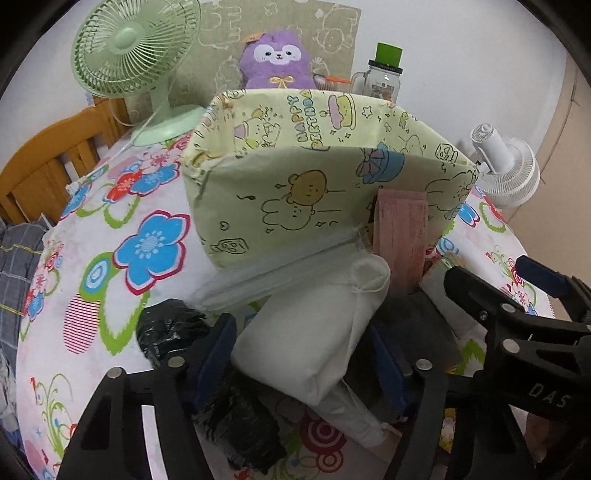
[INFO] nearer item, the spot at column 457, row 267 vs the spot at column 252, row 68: spot at column 457, row 267
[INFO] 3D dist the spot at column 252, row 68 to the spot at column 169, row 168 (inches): 10.1
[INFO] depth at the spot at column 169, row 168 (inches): 10.0
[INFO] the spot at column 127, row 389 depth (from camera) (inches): 2.1
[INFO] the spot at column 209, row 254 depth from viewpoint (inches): 5.7
